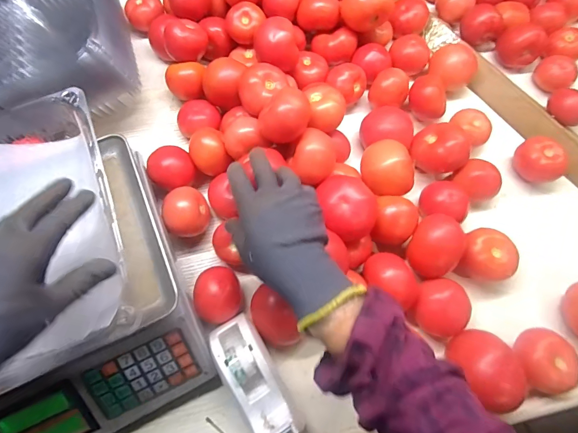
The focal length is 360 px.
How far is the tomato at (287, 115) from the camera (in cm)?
45.6
